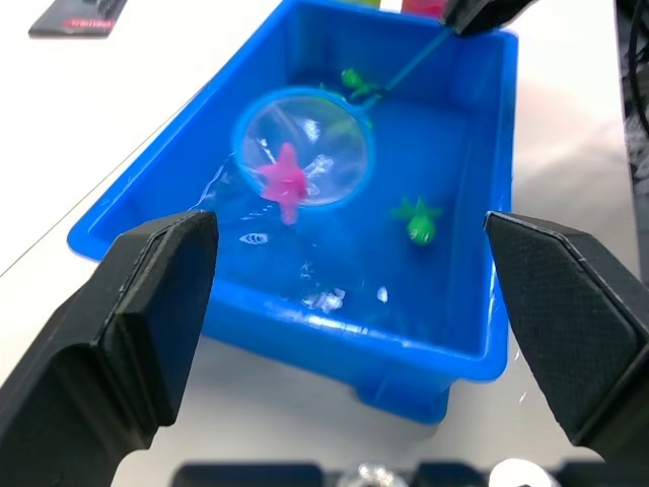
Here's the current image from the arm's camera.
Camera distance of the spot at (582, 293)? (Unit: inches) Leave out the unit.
2.5
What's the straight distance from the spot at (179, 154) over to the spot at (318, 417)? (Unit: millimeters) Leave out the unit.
166
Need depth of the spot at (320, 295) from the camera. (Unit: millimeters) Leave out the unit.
234
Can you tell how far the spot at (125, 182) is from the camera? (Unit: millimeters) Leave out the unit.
200
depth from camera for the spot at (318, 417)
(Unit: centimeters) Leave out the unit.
20.7
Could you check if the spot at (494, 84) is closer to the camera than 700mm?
yep
